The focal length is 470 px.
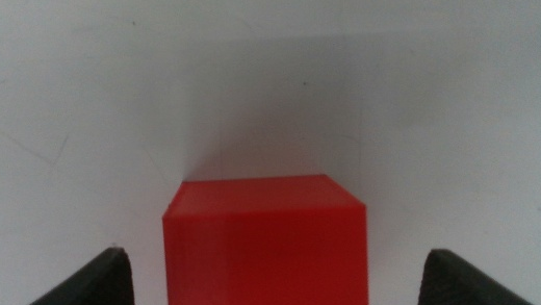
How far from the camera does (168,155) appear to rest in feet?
0.515

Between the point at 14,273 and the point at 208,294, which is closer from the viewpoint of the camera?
the point at 208,294

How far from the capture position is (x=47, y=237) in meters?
0.157

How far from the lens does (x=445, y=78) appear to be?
16.4 cm

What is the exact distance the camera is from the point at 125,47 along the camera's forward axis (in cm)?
15.1

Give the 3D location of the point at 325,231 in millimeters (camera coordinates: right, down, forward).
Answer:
(13, 19, 115)

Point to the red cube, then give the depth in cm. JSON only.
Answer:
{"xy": [265, 261], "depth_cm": 11.4}

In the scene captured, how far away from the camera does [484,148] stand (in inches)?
6.66

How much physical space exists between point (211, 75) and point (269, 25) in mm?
25

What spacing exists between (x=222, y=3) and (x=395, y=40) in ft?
0.193

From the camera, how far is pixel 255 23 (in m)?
0.155

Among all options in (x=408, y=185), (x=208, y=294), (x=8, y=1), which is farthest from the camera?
(x=408, y=185)

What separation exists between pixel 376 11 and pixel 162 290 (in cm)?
12.0

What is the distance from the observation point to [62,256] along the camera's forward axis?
0.518 feet

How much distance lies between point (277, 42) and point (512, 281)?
12.2 centimetres

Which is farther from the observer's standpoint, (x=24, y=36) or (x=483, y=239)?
(x=483, y=239)

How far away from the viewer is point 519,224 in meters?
0.175

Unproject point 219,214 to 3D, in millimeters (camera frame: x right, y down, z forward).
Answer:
(-12, 15, 113)
